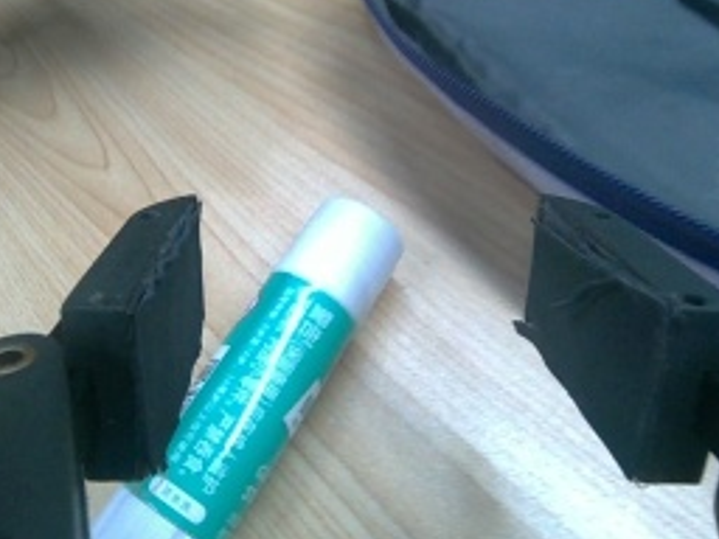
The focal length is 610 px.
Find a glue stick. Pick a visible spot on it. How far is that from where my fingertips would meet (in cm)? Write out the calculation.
Where the fingertips would meet: at (361, 240), depth ≈ 11.2 cm
Glue stick: at (259, 386), depth ≈ 13.3 cm
Forward = object depth - fingertip depth = 13.3 - 11.2 = 2.1 cm
Right of the fingertips ≈ -2.1 cm
Down from the fingertips ≈ 3.3 cm
Distance = √(forward² + right² + down²) = √(2.1² + (-2.1)² + 3.3²) = 4.4 cm
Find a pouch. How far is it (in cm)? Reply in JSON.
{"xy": [647, 18], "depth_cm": 20.9}
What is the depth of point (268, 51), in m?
0.236
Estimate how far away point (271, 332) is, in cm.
13.9
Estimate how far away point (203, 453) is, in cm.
12.6
